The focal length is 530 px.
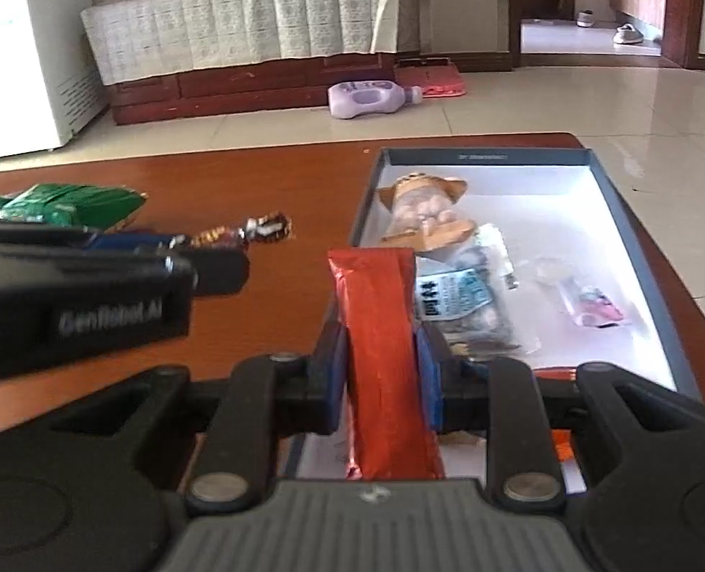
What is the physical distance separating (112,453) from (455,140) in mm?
498

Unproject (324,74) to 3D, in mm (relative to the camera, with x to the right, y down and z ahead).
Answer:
(-108, -773, 1853)

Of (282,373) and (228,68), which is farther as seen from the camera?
(228,68)

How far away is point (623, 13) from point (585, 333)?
11.904 feet

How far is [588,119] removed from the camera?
168.6 cm

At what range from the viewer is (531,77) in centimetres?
206.5

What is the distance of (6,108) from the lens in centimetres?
169.6

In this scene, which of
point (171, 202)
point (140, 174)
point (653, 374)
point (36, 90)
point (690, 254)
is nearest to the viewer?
point (653, 374)

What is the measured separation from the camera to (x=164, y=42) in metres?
1.770

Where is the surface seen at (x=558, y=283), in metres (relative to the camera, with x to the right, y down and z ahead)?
(0.122, 0.001, 0.303)

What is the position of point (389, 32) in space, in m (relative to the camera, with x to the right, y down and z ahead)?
(0.123, -0.874, 1.702)

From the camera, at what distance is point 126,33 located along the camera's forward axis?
174.0cm

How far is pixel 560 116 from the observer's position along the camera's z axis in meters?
1.705

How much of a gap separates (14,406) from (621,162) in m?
1.583

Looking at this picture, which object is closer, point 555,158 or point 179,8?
point 555,158

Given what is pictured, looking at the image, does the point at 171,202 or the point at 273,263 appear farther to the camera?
the point at 171,202

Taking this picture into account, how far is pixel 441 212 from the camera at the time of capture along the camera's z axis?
0.333m

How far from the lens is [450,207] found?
334 millimetres

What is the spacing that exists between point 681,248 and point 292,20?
145.0 cm

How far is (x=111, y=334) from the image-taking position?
0.397 ft

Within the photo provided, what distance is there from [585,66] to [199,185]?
2.272 metres

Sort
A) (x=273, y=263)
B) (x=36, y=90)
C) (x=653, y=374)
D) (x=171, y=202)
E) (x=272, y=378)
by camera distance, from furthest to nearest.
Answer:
(x=36, y=90), (x=171, y=202), (x=273, y=263), (x=653, y=374), (x=272, y=378)

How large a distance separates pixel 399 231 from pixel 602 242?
0.450 ft
